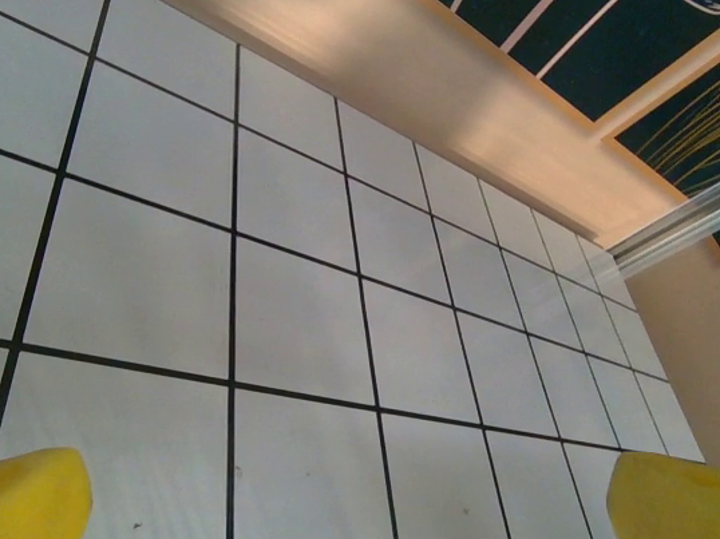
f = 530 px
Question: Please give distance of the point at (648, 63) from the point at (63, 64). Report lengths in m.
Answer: Roughly 0.534 meters in a straight line.

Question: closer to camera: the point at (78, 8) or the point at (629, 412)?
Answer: I'd say the point at (78, 8).

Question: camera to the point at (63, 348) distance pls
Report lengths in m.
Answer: 0.226 meters from the camera.

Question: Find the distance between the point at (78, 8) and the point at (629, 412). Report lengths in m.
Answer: Around 0.599 meters.

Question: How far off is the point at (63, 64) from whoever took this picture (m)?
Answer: It's about 0.308 meters away.

